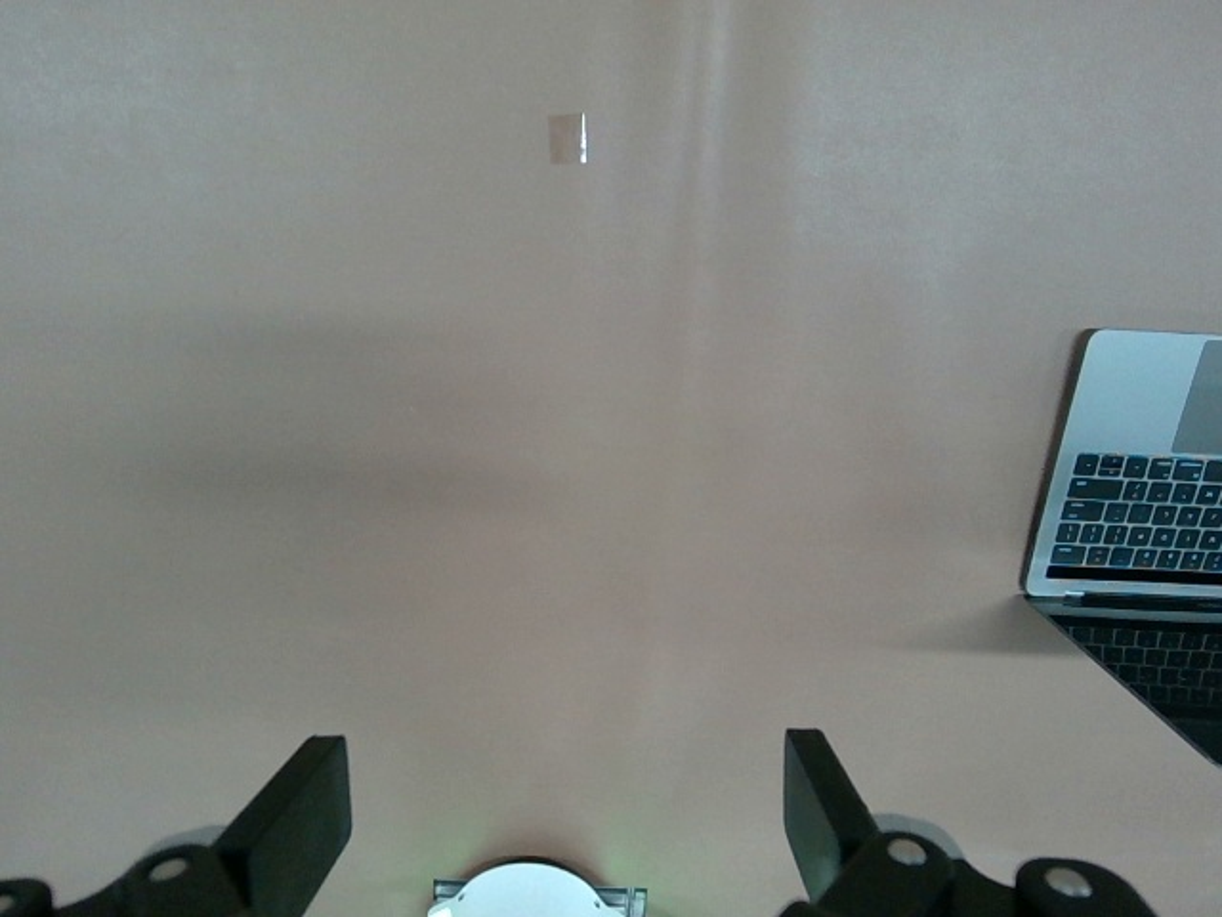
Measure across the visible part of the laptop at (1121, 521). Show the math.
True span ≈ 24.2 cm
Endpoints: (1121, 331), (1121, 682)
Span in the image = 682 - 331 = 351 px
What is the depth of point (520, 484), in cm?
55.6
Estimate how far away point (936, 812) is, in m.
0.657
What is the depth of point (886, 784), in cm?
64.6
